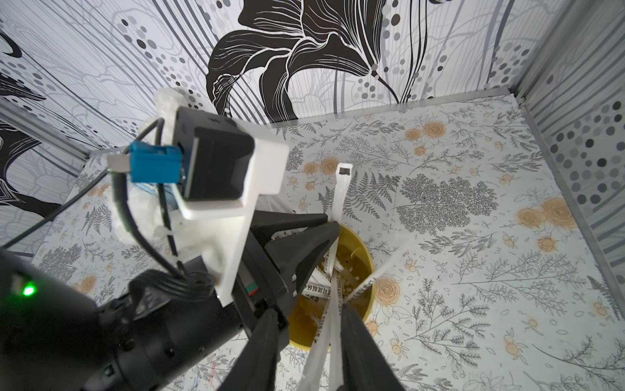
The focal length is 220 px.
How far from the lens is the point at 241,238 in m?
0.11

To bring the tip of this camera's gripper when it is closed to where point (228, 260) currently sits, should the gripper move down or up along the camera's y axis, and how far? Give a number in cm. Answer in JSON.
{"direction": "up", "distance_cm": 1.9}

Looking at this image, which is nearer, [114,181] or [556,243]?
[114,181]

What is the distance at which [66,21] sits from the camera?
1.292ft

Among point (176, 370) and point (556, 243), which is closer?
point (176, 370)

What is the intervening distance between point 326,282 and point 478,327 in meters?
0.22

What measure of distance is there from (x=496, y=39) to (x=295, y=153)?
1.340 ft

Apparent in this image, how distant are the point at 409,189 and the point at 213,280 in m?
0.36

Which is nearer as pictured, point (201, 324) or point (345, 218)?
point (201, 324)

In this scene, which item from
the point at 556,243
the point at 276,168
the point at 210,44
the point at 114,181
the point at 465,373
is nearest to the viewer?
the point at 114,181

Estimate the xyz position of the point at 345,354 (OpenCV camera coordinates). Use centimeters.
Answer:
(1.4, 5.6, 8.3)

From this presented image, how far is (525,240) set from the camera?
12.59 inches

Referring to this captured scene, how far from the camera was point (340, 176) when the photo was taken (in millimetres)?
193

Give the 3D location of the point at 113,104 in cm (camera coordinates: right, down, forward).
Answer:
(-49.1, -21.2, 54.8)

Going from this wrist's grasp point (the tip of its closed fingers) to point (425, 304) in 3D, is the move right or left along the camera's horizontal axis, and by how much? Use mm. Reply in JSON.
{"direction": "right", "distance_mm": 166}

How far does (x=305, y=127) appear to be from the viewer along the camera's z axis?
510 millimetres

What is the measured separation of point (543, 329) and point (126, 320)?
1.422 feet

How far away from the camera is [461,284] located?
315 millimetres

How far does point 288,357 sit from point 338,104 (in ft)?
1.56

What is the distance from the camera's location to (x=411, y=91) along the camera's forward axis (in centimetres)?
47.5

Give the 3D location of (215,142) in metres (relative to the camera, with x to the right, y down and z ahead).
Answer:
(-0.037, -0.019, 0.085)

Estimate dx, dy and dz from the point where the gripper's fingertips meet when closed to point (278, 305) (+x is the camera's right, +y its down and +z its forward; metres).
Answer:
(-0.018, 0.007, 0.028)

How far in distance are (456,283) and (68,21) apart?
768 mm

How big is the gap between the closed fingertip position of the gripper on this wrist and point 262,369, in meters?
0.03

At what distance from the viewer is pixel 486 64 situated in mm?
419

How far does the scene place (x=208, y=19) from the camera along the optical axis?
0.38 m

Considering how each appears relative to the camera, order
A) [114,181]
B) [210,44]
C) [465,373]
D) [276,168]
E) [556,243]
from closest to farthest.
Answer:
1. [114,181]
2. [276,168]
3. [465,373]
4. [556,243]
5. [210,44]
